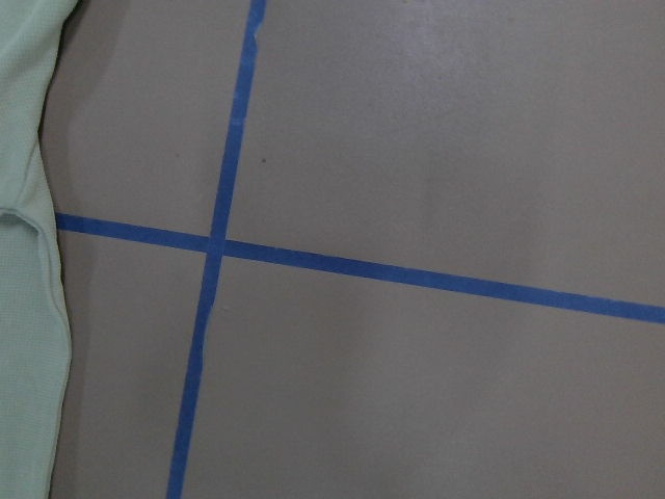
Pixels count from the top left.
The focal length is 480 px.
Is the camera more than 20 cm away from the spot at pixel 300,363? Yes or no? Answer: yes
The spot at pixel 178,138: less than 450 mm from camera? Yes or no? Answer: yes
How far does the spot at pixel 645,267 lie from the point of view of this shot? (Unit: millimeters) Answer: about 292 mm
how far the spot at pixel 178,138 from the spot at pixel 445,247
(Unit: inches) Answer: about 7.1 in
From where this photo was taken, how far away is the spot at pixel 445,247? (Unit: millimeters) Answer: about 296 mm
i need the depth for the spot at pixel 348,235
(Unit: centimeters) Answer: about 29.7 cm
